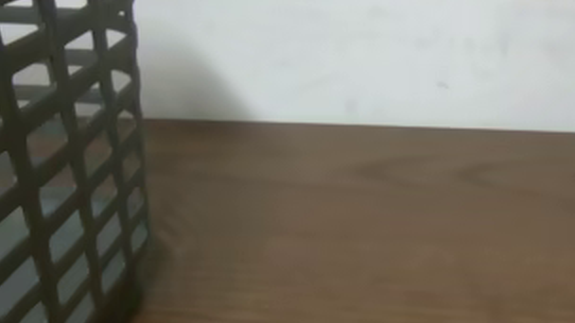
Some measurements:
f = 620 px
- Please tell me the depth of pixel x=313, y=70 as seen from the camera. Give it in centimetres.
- The range from the camera to pixel x=313, y=70 is 59.5 centimetres.
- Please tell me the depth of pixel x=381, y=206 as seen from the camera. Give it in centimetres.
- The range from the camera to pixel x=381, y=206 is 46.8 centimetres.
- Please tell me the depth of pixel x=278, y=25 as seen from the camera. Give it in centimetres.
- The range from the camera to pixel x=278, y=25 is 58.3 centimetres.
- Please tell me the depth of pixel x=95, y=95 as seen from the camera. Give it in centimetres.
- The range from the camera to pixel x=95, y=95 is 30.3 centimetres.
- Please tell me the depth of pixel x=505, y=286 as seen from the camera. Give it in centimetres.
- The range from the camera to pixel x=505, y=286 is 37.1 centimetres.
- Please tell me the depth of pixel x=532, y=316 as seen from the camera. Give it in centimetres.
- The range from the camera to pixel x=532, y=316 is 34.3 centimetres.
